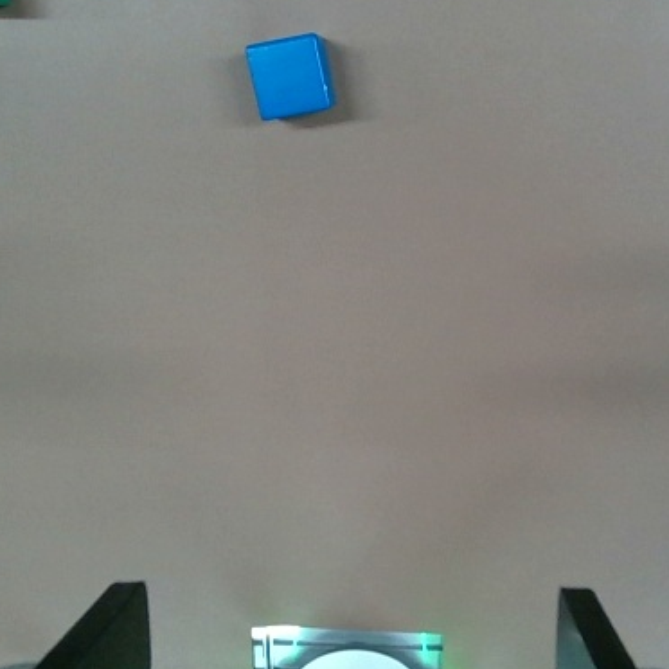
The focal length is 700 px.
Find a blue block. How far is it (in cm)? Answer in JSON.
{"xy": [288, 67], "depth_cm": 47.1}
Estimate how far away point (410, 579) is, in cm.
68.5
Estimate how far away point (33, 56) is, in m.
0.51
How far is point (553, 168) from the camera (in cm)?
54.1
